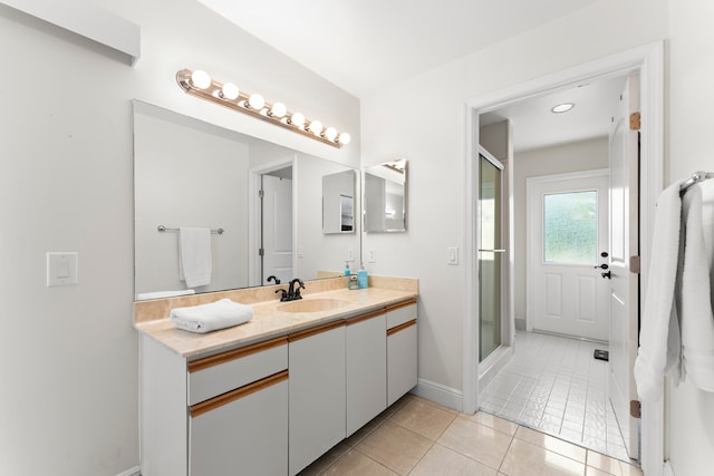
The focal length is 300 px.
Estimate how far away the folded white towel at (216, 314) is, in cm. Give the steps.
Edges: (173, 324), (252, 308)
Physical span ~ 34.0 cm
Apparent span = sqrt((252 - 173)**2 + (324 - 308)**2) = 81 px
Depth = focal length * physical span / apparent span = 300 * 34.0 / 81 = 125.9 cm
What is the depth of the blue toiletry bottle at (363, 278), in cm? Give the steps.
Edges: (361, 266), (363, 288)
Physical span ~ 18.7 cm
Apparent span = sqrt((363 - 361)**2 + (288 - 266)**2) = 22 px
Depth = focal length * physical span / apparent span = 300 * 18.7 / 22 = 255.0 cm
